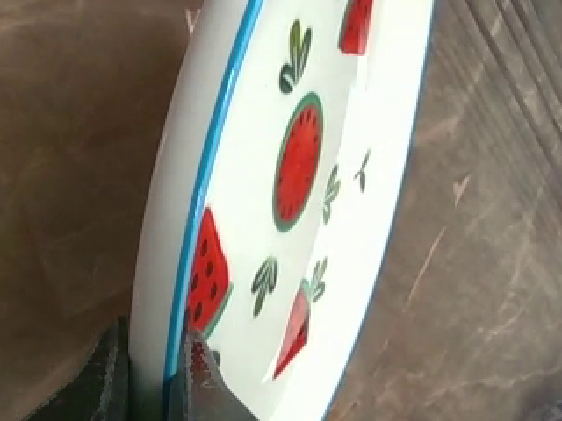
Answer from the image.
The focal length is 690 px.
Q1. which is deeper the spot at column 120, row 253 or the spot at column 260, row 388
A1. The more distant is the spot at column 120, row 253.

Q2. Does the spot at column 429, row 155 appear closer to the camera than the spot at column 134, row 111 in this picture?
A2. No

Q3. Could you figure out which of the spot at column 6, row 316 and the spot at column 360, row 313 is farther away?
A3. The spot at column 360, row 313 is the more distant one.

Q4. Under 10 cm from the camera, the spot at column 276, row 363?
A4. No

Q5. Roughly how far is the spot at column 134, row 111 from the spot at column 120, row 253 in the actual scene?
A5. About 5.6 cm, straight-line.

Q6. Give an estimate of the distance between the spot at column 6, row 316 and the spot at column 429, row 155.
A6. I get 25.8 cm.

